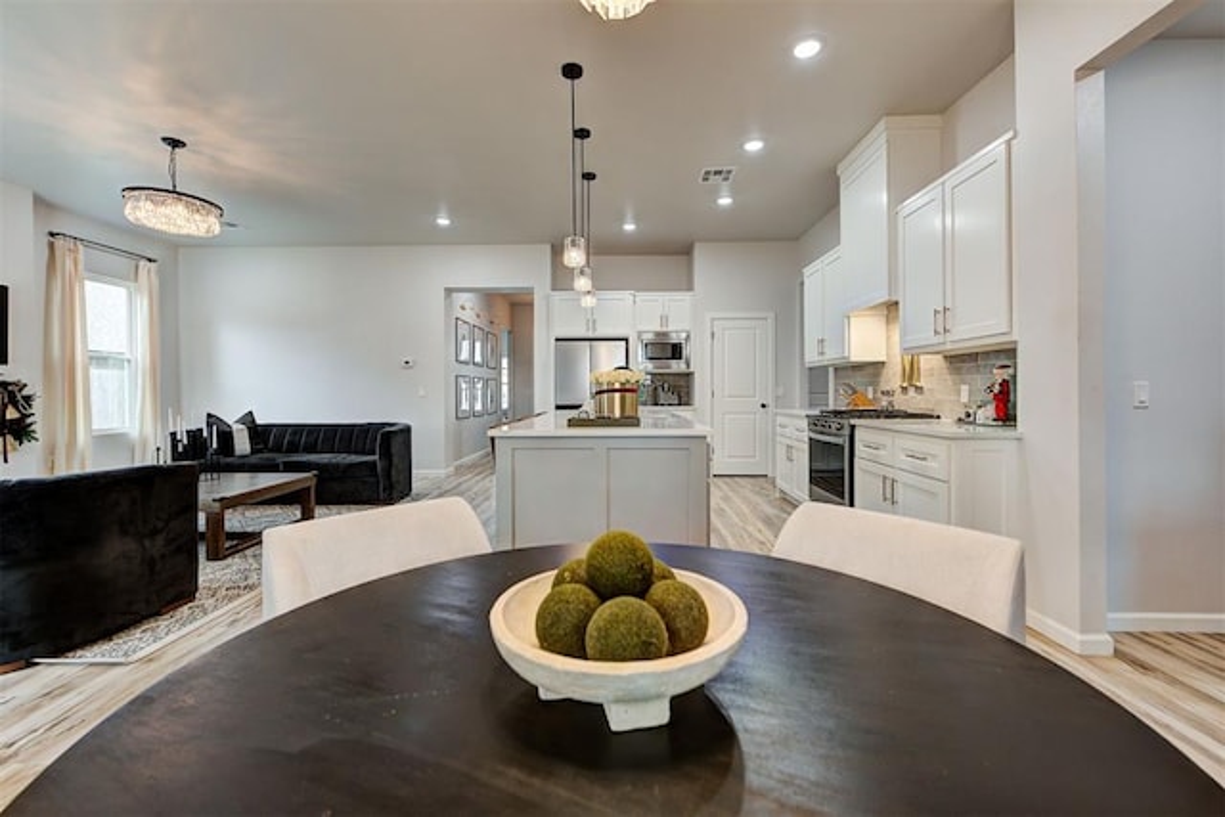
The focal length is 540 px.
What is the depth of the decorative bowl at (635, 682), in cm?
51.2
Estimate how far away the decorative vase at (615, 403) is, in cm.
305.9
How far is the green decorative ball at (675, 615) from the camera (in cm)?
56.5
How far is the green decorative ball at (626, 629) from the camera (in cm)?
52.0
